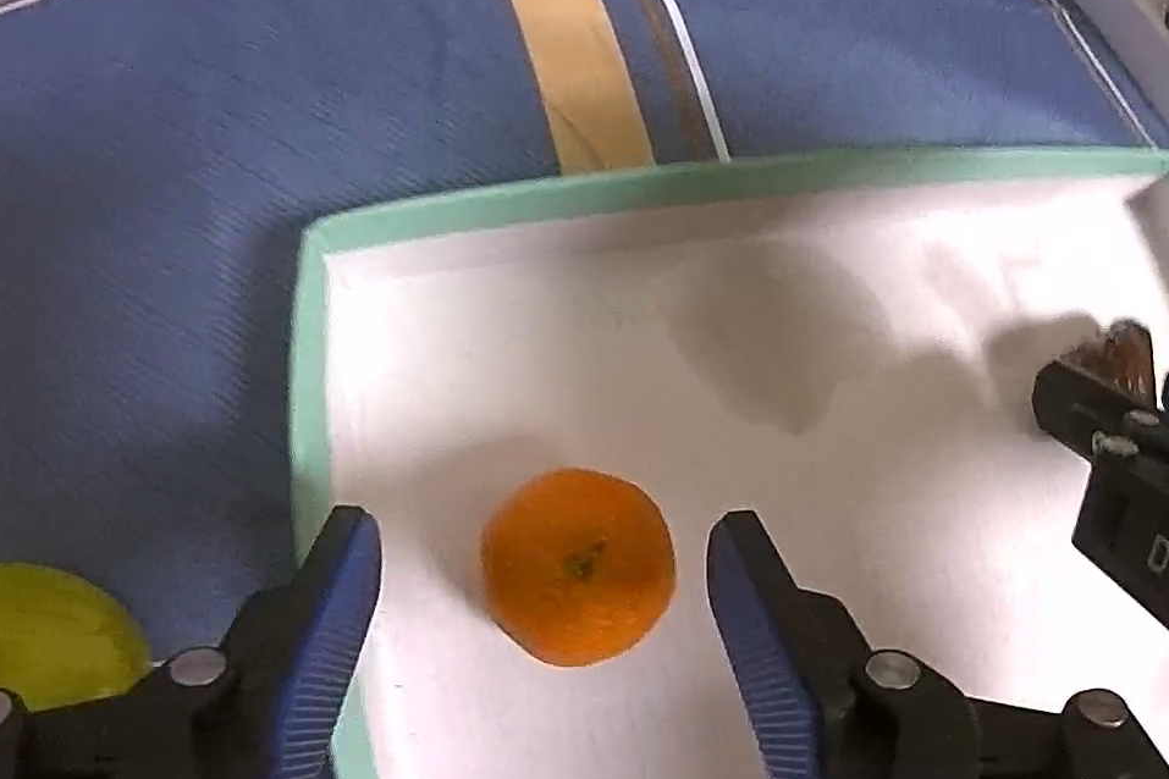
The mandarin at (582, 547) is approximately 0.036 m in width.
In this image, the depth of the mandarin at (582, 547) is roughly 0.128 m.
